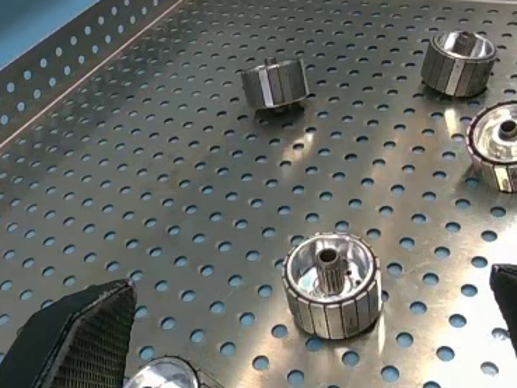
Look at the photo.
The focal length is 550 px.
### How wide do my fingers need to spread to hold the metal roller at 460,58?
Around 0.034 m across.

